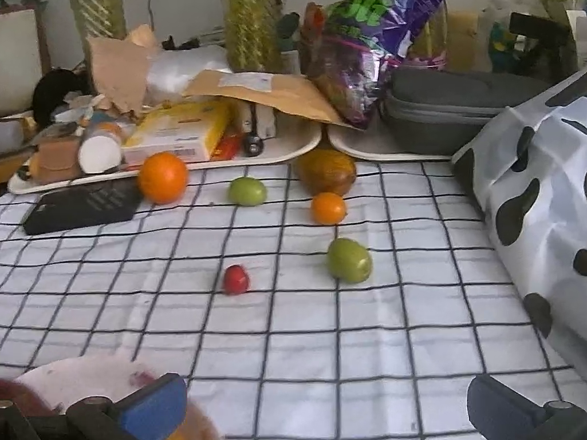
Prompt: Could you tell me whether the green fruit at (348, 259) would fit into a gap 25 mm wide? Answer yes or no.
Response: no

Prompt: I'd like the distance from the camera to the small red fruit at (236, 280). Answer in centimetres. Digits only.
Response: 30.5

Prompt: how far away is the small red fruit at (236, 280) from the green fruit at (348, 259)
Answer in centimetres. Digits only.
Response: 8.2

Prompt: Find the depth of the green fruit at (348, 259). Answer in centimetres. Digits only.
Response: 30.6

